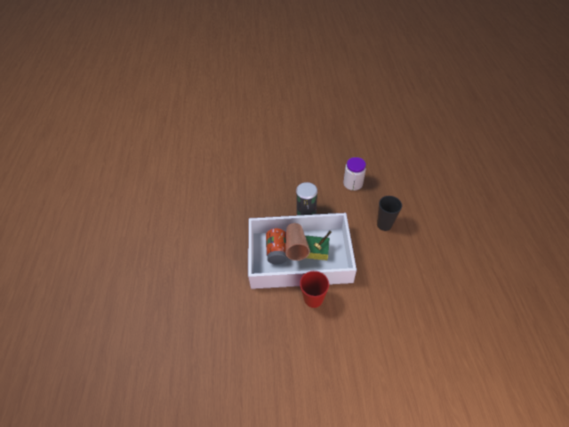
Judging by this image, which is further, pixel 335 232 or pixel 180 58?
pixel 180 58

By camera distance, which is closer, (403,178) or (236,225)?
(236,225)

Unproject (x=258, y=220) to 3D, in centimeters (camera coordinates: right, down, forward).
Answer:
(-8.1, 2.1, 119.7)

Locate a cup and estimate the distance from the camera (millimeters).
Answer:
(314,287), 1115 millimeters

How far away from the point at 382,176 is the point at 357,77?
60.6 cm

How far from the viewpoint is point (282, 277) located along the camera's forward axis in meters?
1.09

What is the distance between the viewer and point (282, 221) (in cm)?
120.6

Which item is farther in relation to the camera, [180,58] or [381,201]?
[180,58]

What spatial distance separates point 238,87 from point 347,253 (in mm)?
969

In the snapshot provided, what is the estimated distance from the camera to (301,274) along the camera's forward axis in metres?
1.08

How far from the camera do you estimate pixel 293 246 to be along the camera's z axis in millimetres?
1168

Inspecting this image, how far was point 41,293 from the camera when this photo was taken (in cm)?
115.0

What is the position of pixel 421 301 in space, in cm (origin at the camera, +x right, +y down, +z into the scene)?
(38.8, 24.8, 110.0)

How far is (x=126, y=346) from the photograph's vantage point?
1.05m

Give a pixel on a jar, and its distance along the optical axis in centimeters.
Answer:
(276, 246), 114.4 centimeters

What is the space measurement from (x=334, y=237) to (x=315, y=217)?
9.7 cm

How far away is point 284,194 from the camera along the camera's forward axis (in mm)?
1354

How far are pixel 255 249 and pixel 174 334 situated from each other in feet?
1.12

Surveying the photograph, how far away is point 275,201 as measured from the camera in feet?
4.38
